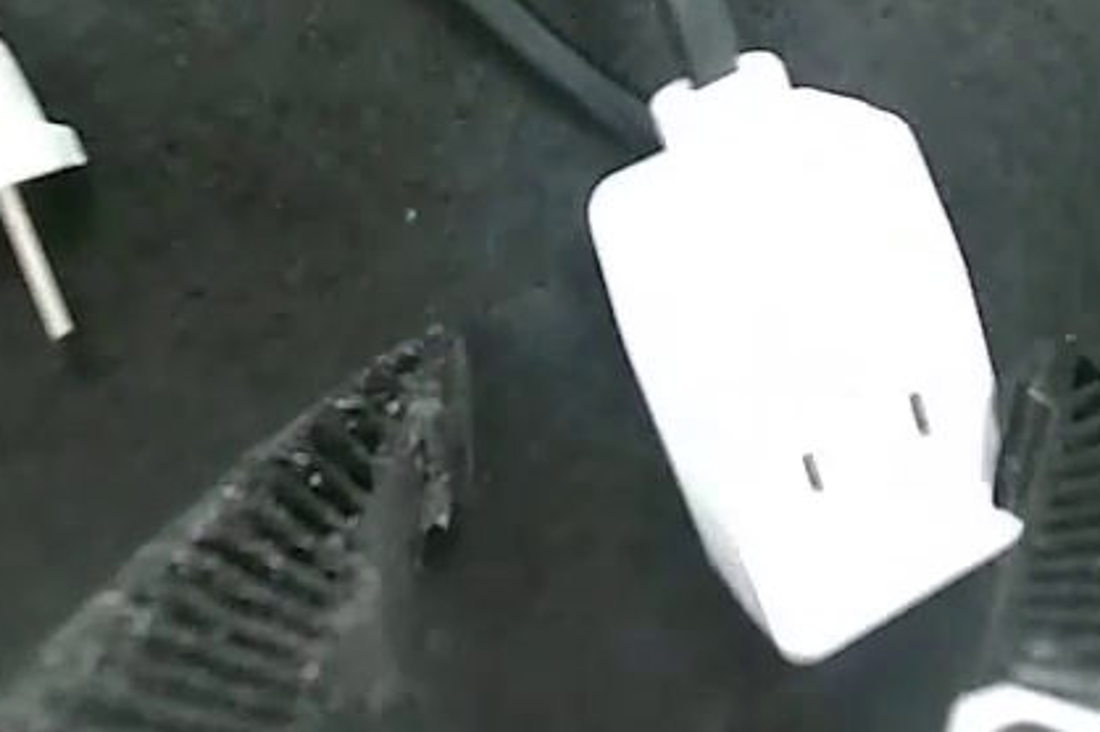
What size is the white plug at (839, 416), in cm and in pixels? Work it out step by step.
Physical size ≈ 5.3 cm
Opposite edges: (708, 88), (914, 604)
Apparent size = √((914 - 708)² + (604 - 88)²) = 556 px
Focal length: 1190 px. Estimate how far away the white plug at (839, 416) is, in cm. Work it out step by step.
Depth = focal length × physical size / apparent size = 1190 × 5.3 / 556 = 11.3 cm
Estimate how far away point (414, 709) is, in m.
0.131
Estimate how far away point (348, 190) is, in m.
0.124
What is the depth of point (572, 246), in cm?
12.8
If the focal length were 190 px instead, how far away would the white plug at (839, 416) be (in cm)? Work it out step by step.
Depth = focal length × physical size / apparent size = 190 × 5.3 / 556 = 1.8 cm
